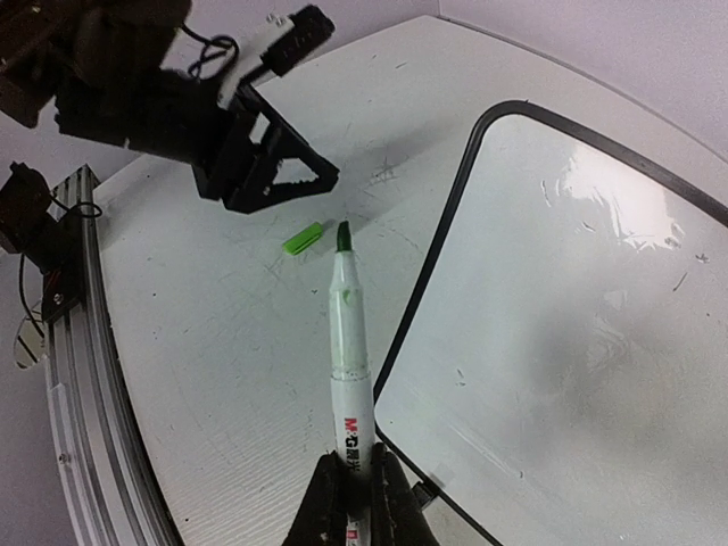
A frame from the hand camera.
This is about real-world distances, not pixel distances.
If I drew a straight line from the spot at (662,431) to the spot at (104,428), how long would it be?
It comes to 15.8 inches.

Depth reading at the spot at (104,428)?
The depth is 11.4 inches.

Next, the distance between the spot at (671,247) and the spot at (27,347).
It's about 23.1 inches.

